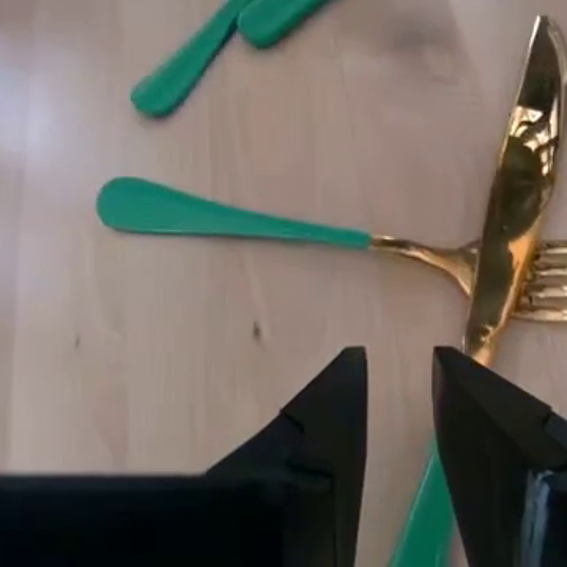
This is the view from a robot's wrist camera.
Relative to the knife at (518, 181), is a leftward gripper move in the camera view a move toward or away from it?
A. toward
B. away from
B.
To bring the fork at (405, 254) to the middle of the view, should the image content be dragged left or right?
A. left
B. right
A.
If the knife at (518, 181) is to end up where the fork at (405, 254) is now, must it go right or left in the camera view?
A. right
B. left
B.
